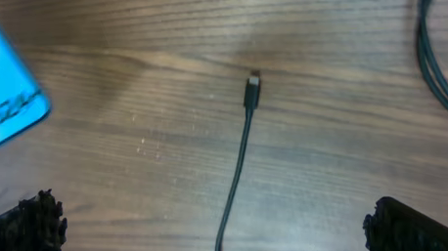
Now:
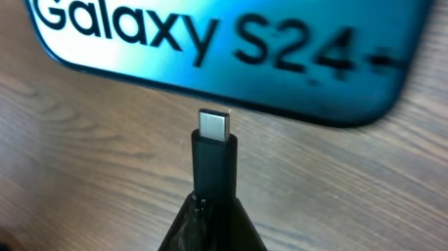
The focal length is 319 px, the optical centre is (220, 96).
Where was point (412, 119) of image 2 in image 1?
[320, 94]
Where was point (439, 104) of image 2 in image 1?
[342, 69]
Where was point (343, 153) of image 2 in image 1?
[266, 149]
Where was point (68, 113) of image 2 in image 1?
out of view
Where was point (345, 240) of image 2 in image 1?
[297, 230]
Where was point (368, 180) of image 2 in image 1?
[298, 167]
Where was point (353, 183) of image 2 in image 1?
[285, 174]
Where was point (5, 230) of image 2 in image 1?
out of view
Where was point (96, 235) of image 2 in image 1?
out of view
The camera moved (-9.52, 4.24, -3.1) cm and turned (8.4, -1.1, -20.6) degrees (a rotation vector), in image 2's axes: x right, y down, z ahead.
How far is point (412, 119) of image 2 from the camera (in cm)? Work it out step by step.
Same point in image 1: (320, 94)
Lens distortion: small
With the camera's turn undone = (320, 94) rotated by (-8.4, 1.1, 20.6) degrees = (314, 178)
Shift in x = 314 - 412 = -98 px
Pixels from centre = 314 - 220 = 94 px
Depth = (focal length * move right - pixels from centre * move ahead) / shift = (319 * (-9.52) - 94 * (-3.1)) / (-98) = (-3036.88 - (-291.4)) / (-98) = -2745.48 / (-98) = 28.0 cm
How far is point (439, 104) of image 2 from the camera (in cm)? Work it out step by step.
Same point in image 1: (342, 69)
Lens distortion: small
With the camera's turn undone = (342, 69) rotated by (-8.4, 1.1, 20.6) degrees = (343, 161)
Shift in x = 343 - 439 = -96 px
Pixels from centre = 343 - 220 = 123 px
Depth = (focal length * move right - pixels from centre * move ahead) / shift = (319 * (-9.52) - 123 * (-3.1)) / (-96) = (-3036.88 - (-381.3)) / (-96) = -2655.58 / (-96) = 27.7 cm
